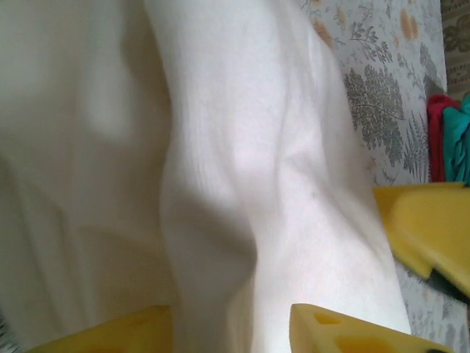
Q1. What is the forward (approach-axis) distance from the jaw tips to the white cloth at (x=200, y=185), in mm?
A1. 28mm

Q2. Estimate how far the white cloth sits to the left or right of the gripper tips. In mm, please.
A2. Left: 10mm

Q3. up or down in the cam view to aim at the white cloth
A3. Up

